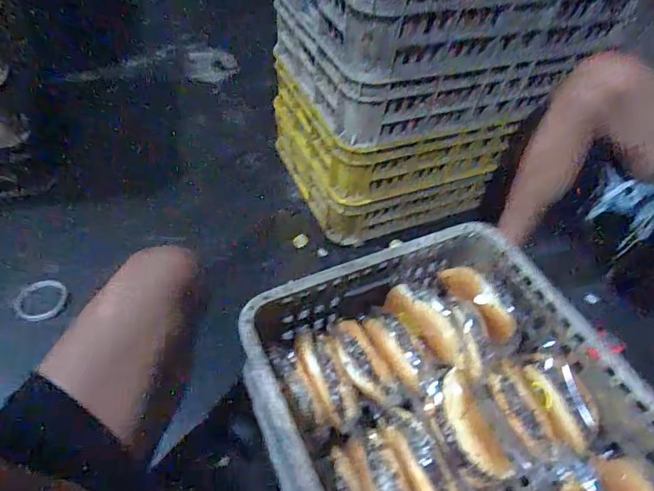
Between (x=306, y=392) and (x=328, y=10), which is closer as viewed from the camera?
(x=306, y=392)

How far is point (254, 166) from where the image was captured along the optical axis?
1.200 metres

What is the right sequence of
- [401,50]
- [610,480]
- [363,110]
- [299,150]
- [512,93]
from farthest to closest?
[299,150] → [512,93] → [363,110] → [401,50] → [610,480]

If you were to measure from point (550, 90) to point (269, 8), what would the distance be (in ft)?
1.902

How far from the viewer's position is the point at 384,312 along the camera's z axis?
61.3 centimetres

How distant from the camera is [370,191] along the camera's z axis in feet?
2.802

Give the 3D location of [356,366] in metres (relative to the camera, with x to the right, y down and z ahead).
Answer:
(0.038, 0.157, 0.577)

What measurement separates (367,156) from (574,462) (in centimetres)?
54.9

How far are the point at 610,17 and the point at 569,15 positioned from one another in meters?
0.077

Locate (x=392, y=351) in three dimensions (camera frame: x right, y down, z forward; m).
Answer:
(0.087, 0.141, 0.591)

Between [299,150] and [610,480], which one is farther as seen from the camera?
[299,150]

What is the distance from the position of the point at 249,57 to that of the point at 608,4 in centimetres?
71.0

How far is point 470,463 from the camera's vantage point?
1.741ft

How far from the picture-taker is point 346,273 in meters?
0.615

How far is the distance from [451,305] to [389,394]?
0.158 metres

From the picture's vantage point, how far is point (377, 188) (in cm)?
85.6

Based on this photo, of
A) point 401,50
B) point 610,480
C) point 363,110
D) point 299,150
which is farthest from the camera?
point 299,150

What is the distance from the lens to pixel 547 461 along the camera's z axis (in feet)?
1.912

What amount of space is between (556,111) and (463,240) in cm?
25.9

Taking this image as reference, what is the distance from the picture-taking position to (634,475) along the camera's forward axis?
0.524m

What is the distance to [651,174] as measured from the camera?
0.700 meters

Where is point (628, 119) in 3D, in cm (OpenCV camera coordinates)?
(45.7, -19.1, 67.4)

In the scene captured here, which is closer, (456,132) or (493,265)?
(493,265)
